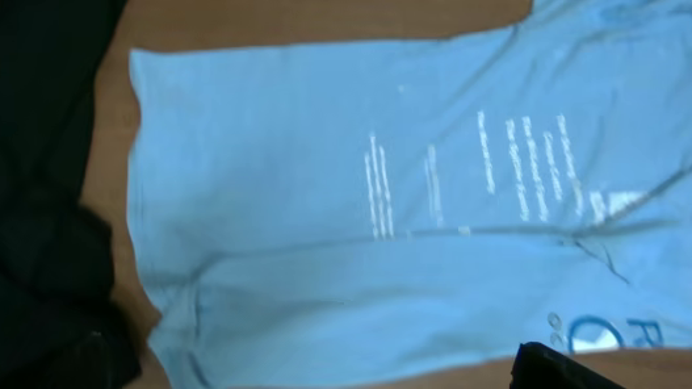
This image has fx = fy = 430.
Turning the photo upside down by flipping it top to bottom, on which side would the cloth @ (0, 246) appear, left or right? Left
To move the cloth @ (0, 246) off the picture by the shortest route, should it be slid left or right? Left
